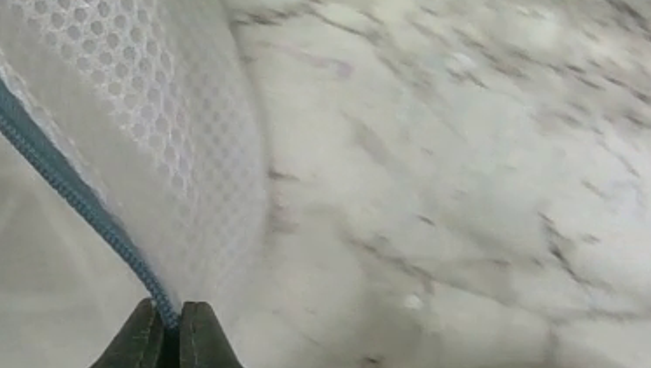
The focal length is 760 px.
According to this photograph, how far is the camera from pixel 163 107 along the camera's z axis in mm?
160

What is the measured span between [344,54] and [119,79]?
0.08 meters

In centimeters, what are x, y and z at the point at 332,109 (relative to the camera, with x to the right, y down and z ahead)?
(0.1, -2.2, 22.5)

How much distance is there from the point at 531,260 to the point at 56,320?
5.78 inches

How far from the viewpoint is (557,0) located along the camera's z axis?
21.4cm

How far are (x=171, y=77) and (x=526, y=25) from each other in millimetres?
104

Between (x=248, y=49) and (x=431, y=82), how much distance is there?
53 millimetres

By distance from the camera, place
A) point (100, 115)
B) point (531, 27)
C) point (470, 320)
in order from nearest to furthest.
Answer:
point (100, 115)
point (531, 27)
point (470, 320)

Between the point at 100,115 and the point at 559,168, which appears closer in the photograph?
the point at 100,115

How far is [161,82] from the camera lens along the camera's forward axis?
0.522 ft

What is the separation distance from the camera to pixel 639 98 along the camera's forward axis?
0.22 metres

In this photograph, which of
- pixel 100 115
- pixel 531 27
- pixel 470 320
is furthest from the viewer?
pixel 470 320

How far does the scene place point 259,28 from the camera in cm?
21.8

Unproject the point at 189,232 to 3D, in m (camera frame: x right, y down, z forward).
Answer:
(-0.031, 0.011, 0.166)

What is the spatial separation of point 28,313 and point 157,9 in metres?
0.12

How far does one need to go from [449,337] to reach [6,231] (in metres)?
0.14

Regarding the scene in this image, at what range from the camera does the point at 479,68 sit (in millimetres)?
220

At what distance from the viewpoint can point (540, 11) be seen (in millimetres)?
215

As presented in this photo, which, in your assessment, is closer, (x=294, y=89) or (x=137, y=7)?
(x=137, y=7)

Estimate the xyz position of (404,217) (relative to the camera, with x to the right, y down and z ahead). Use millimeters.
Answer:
(23, 10, 234)

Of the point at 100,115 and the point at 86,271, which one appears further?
the point at 86,271

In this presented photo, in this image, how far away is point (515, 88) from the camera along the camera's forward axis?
0.22 metres

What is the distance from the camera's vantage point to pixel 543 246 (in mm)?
235
